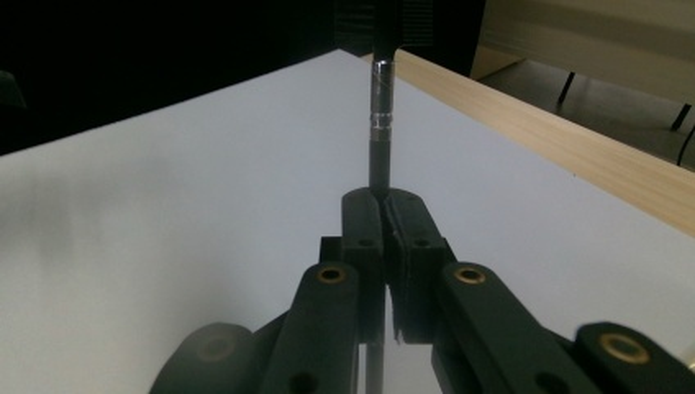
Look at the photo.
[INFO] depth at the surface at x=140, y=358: 8.4 inches
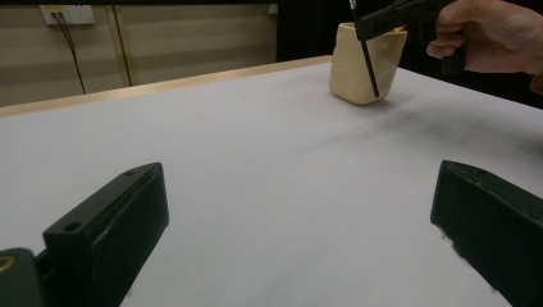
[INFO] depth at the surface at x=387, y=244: 8.6 inches
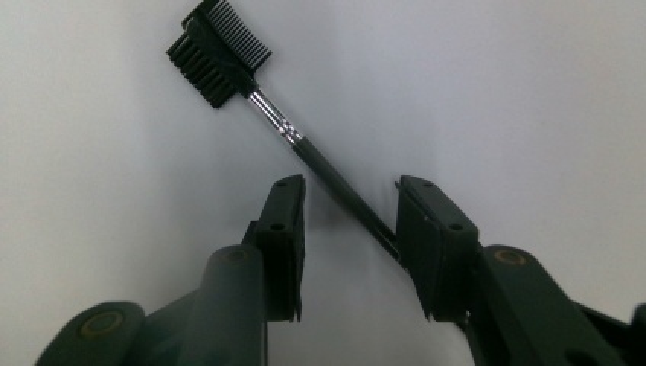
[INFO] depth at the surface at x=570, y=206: 4.4 inches
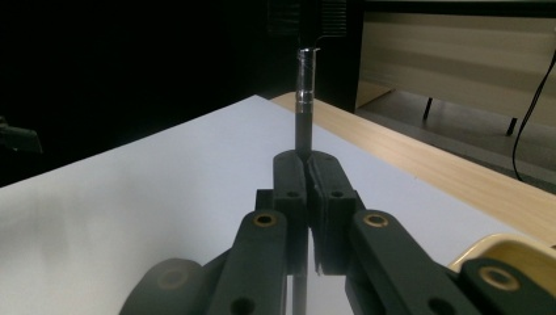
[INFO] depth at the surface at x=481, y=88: 47.7 inches
